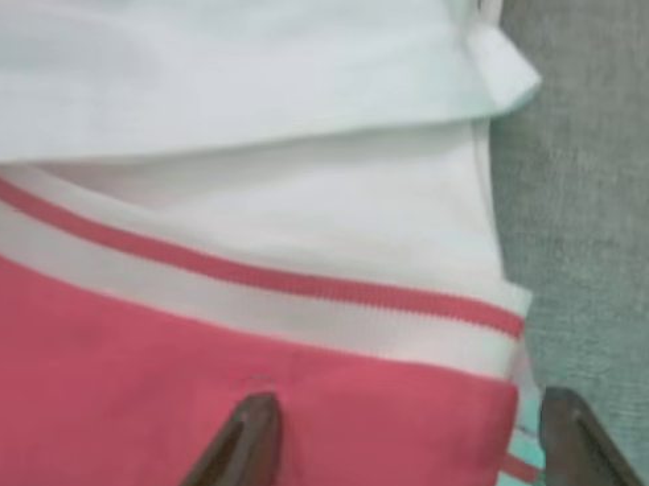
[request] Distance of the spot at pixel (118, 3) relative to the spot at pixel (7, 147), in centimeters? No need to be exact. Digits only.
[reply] 3
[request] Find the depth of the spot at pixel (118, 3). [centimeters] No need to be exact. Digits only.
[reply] 13
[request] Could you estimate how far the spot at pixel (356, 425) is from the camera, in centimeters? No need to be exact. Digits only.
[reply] 10
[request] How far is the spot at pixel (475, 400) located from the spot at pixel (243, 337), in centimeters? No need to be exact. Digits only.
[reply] 4
